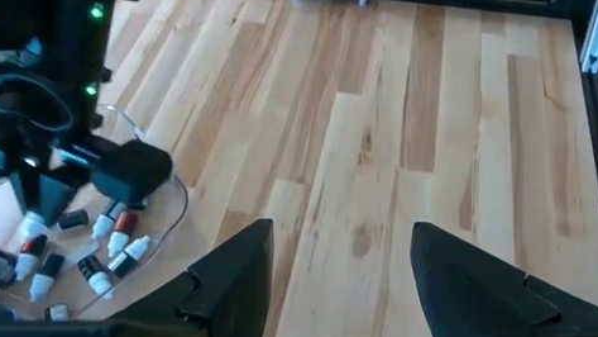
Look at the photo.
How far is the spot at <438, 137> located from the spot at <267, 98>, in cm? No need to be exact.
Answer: 22 cm
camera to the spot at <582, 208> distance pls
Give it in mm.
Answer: 436 mm
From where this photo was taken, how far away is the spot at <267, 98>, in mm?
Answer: 544 mm
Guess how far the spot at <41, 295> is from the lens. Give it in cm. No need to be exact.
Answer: 42 cm
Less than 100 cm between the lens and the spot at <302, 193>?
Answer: yes
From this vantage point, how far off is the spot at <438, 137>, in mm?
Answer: 495 mm
